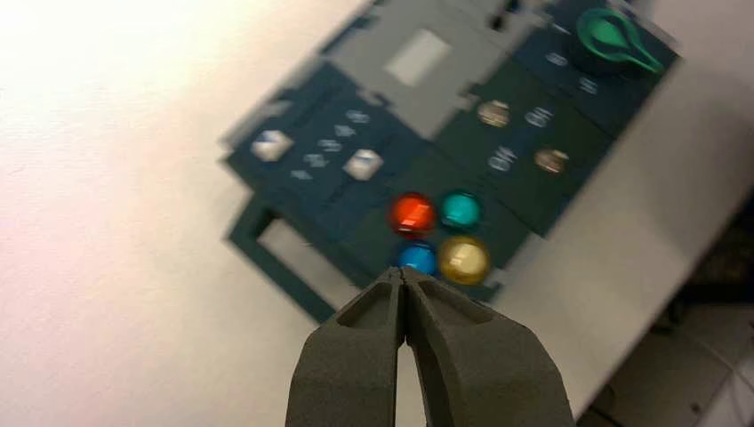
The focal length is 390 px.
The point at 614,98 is 8.6 cm above the work surface.
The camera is 34.9 cm above the work surface.
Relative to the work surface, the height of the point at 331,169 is 8.7 cm.
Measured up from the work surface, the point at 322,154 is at 8.7 cm.
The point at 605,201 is 0.0 cm above the work surface.
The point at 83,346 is 0.0 cm above the work surface.
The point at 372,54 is 8.6 cm above the work surface.
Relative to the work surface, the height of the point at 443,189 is 8.6 cm.
